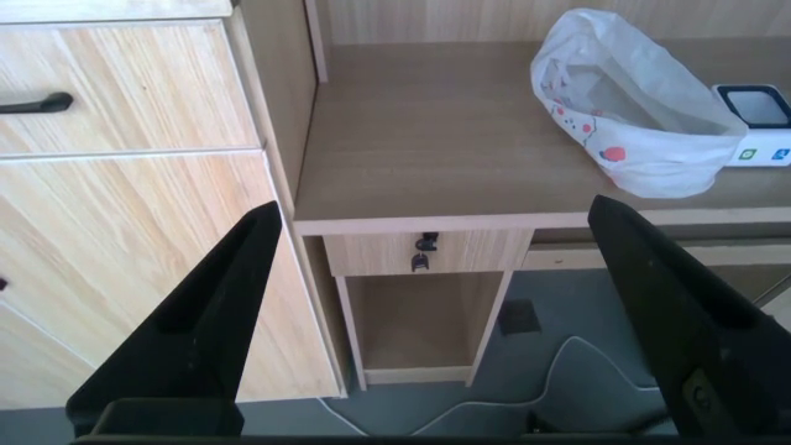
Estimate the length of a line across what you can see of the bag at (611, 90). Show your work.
Actual span ~ 33.7 cm
Opposite edges: (548, 32), (712, 182)
Span in pixels = sqrt((712 - 548)**2 + (182 - 32)**2) = 222 px
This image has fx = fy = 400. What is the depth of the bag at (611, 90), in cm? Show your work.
Depth = focal length * actual span / span in pixels = 400 * 33.7 / 222 = 60.7 cm
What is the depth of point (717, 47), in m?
0.800
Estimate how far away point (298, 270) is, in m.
0.585
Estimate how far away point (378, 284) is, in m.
1.119
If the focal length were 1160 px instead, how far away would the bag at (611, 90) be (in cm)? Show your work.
Depth = focal length * actual span / span in pixels = 1160 * 33.7 / 222 = 176.1 cm
